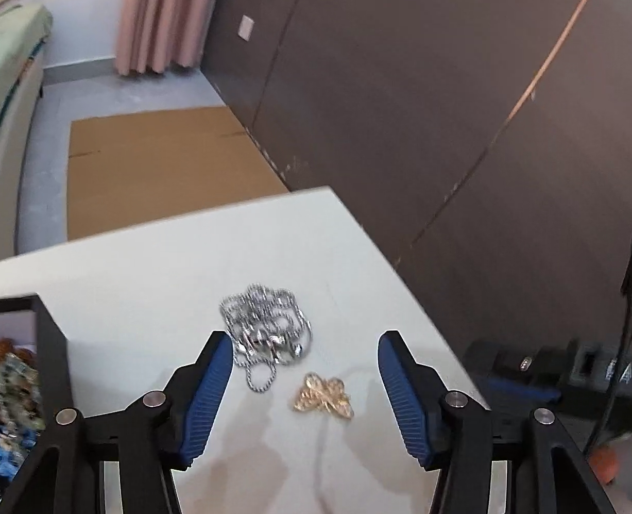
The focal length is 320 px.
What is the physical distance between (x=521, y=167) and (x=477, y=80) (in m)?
0.18

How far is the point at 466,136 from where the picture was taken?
0.52 m

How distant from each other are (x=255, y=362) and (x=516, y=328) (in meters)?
0.54

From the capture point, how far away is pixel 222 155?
1.01 meters

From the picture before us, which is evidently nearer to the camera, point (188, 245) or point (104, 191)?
point (188, 245)

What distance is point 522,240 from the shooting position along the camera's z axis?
19.09 inches

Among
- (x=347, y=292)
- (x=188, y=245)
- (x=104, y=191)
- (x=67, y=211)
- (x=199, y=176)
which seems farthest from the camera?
(x=199, y=176)

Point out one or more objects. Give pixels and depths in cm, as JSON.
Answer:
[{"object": "dark wall", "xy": [455, 50], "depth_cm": 47.4}, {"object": "black box", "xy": [43, 324], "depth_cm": 10.9}, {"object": "white table", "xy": [146, 277], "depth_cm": 20.3}]

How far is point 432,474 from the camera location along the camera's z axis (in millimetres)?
184

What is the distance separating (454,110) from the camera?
0.52 metres

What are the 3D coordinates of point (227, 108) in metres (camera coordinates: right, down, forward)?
(-0.377, -0.642, 1.222)

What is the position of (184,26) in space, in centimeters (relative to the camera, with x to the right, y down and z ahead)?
(-59.0, -106.0, 107.6)

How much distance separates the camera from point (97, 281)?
185 millimetres

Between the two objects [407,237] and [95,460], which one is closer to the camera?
[95,460]

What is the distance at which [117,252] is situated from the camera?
20.4cm

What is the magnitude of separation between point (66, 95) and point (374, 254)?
1485 millimetres

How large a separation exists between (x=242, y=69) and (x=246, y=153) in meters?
0.37

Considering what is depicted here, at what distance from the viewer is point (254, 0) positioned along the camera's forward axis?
893 mm
